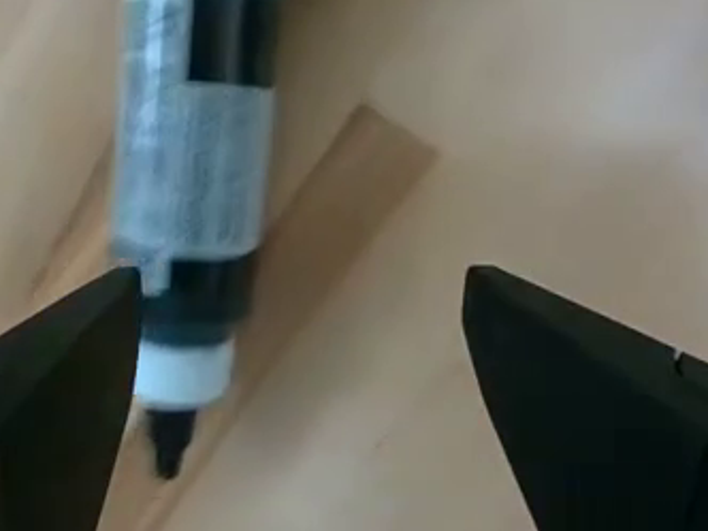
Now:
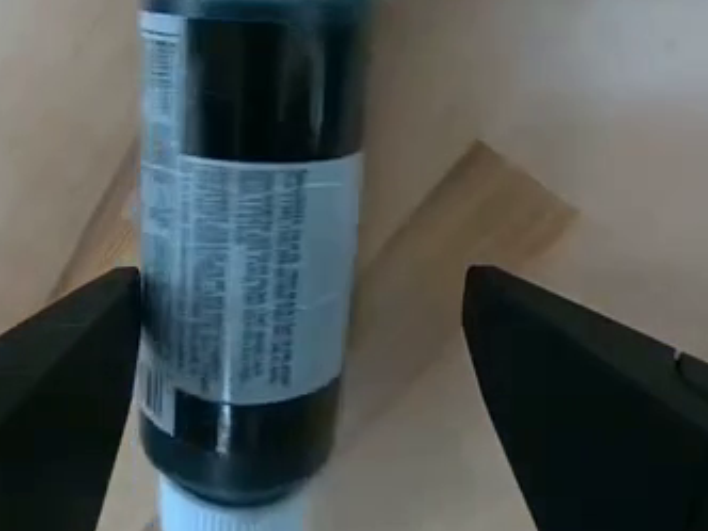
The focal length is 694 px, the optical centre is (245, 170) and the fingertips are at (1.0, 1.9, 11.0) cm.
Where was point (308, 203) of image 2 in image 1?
[240, 115]
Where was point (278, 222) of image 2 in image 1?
[224, 129]
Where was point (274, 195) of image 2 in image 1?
[218, 109]
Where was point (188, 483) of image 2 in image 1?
[157, 331]
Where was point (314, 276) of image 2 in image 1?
[247, 161]
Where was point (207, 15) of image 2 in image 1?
out of view
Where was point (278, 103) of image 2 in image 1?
[216, 48]
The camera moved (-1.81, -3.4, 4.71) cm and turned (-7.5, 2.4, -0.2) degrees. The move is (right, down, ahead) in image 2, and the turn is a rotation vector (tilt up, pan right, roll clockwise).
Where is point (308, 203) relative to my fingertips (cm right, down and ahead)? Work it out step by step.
In image 1: (240, 115)
Lens distortion: small
With the camera's turn undone = (240, 115) rotated by (7.5, -2.4, 0.2) degrees = (211, 22)
Shift in y = 22 − 203 = -181 px
Pixels from centre = 22 − 170 = -148 px
Depth = (focal length × move down − pixels from centre × move ahead) / shift = (694 × (-3.4) − (-148) × 4.71) / (-181) = (-2359.6 − (-697.08)) / (-181) = -1662.52 / (-181) = 9.2 cm
Right of the camera = (x − centre x) × depth / focal length = (308 − 245) × 9.2 / 694 = 0.8 cm
Down from the camera = (y − centre y) × depth / focal length = (203 − 170) × 9.2 / 694 = 0.4 cm
From the fingertips = (right, down, depth) − fingertips = (0.8, 0.4, 9.2) − (1.0, 1.9, 11.0) = (-0.2, -1.5, -1.8) cm
Between the fingers? no
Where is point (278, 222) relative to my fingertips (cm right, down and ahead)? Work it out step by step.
In image 1: (224, 129)
Lens distortion: small
With the camera's turn undone = (224, 129) rotated by (7.5, -2.4, 0.2) degrees = (195, 36)
Shift in y = 36 − 222 = -186 px
Pixels from centre = 36 − 170 = -134 px
Depth = (focal length × move down − pixels from centre × move ahead) / shift = (694 × (-3.4) − (-134) × 4.71) / (-186) = (-2359.6 − (-631.14)) / (-186) = -1728.46 / (-186) = 9.3 cm
Right of the camera = (x − centre x) × depth / focal length = (278 − 245) × 9.3 / 694 = 0.4 cm
Down from the camera = (y − centre y) × depth / focal length = (222 − 170) × 9.3 / 694 = 0.7 cm
From the fingertips = (right, down, depth) − fingertips = (0.4, 0.7, 9.3) − (1.0, 1.9, 11.0) = (-0.6, -1.2, -1.7) cm
Between the fingers? maybe
